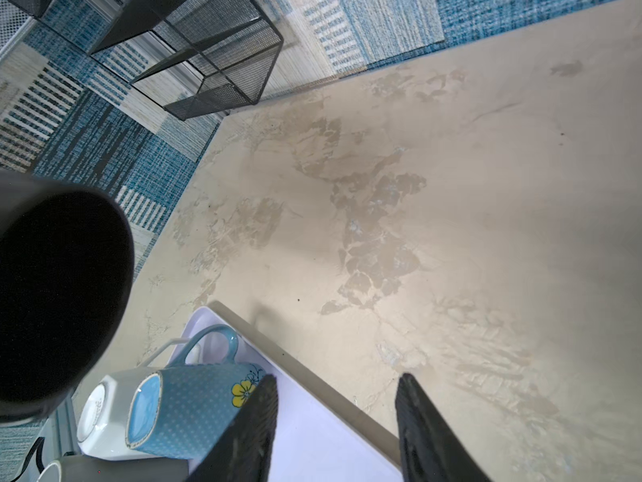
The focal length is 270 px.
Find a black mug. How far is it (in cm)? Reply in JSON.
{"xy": [51, 315], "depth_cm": 12.6}
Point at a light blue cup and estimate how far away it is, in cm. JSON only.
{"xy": [187, 399], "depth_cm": 23.3}
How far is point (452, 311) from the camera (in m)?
0.223
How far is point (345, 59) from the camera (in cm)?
46.8
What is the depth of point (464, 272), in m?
0.229
